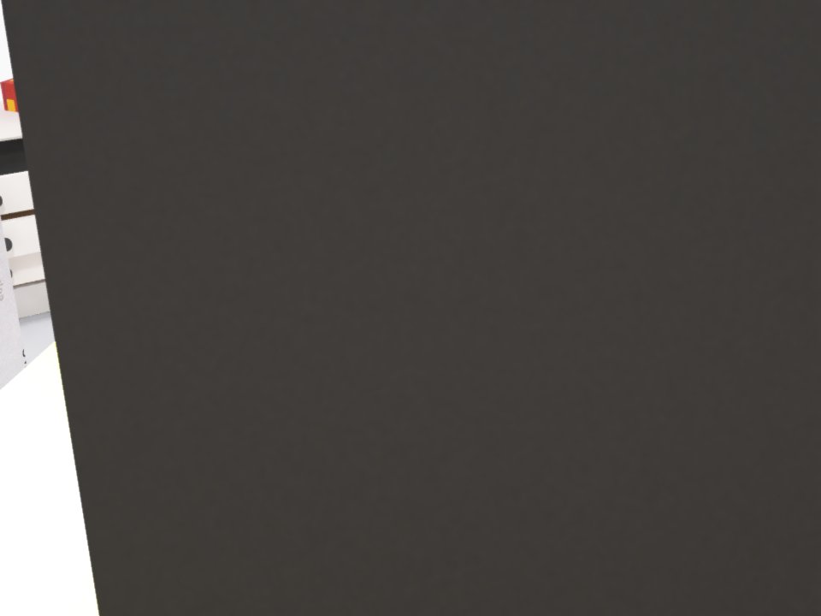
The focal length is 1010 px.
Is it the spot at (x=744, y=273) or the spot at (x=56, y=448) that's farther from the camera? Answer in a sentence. Comparing the spot at (x=56, y=448) and the spot at (x=744, y=273), the more distant object is the spot at (x=56, y=448).
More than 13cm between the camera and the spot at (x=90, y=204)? yes
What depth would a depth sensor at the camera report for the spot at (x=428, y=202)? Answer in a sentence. The z-distance from the camera to the spot at (x=428, y=202) is 18.4cm.
